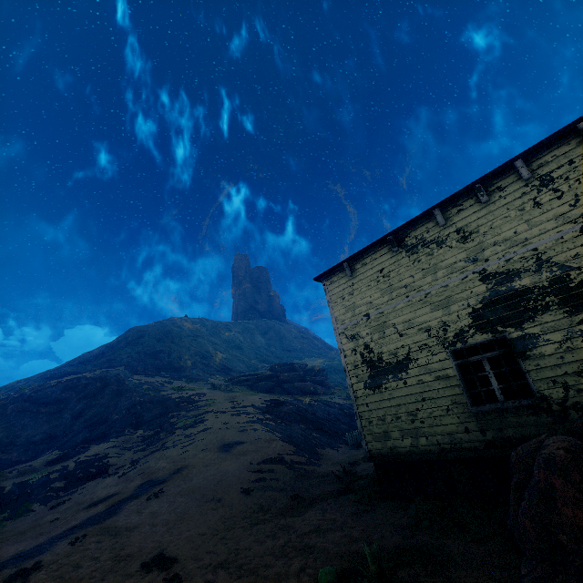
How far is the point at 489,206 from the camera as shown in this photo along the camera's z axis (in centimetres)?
742

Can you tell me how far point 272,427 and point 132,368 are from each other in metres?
25.3

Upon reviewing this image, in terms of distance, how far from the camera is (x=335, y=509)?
8070 millimetres

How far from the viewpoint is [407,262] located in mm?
8758

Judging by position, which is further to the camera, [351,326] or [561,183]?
[351,326]

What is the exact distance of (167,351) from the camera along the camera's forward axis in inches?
1649

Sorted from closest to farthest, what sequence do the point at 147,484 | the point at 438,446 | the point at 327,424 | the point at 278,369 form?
the point at 438,446 < the point at 147,484 < the point at 327,424 < the point at 278,369

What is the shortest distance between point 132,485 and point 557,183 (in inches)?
719

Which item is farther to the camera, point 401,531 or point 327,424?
point 327,424

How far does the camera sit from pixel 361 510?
7652mm

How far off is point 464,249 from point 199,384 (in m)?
31.7

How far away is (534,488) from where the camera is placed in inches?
147

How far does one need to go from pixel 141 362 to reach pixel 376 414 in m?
38.4

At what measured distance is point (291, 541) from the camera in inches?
257

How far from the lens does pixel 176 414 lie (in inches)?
896

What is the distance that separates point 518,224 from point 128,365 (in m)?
41.4

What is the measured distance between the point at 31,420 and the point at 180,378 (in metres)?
13.7

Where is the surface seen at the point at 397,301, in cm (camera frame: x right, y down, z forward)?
(320, 29, 879)

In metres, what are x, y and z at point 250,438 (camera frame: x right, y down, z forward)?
(-2.24, 8.14, 16.12)

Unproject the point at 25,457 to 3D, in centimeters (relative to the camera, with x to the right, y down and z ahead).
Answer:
(-2059, 1285, 2253)

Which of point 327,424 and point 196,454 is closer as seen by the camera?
point 196,454

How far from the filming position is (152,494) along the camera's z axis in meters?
11.3

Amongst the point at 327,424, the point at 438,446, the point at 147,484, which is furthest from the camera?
the point at 327,424
